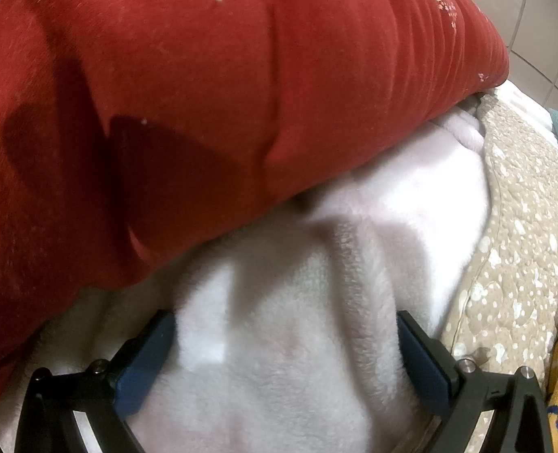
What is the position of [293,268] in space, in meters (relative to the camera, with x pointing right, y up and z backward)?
(0.006, -0.019, -0.110)

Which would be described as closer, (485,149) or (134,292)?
(134,292)

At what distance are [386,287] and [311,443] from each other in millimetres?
74

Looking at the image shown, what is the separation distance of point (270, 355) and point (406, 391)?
0.059 meters

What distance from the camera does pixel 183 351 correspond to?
9.0 centimetres

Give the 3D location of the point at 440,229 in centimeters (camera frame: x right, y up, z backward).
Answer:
(9.4, -0.1, -12.4)

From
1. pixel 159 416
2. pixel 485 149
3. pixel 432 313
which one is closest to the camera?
pixel 159 416

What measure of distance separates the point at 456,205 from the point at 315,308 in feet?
0.395

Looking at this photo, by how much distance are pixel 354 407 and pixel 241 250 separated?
0.085m

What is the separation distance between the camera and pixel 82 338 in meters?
0.078

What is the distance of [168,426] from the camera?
0.068 metres

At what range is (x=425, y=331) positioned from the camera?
0.093 meters

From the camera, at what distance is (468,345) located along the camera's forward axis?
8.2cm

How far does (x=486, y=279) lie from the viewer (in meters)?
0.100

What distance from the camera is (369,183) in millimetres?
142

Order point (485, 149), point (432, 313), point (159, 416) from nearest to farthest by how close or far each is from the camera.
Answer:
point (159, 416) < point (432, 313) < point (485, 149)

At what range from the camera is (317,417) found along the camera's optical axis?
7.5cm

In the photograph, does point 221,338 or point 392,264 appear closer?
point 221,338

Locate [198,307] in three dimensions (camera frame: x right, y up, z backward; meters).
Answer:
(-0.035, -0.034, -0.100)

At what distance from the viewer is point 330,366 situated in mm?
87

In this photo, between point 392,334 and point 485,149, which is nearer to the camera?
point 392,334

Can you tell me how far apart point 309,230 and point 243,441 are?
9.9cm

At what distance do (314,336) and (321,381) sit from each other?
0.063 feet
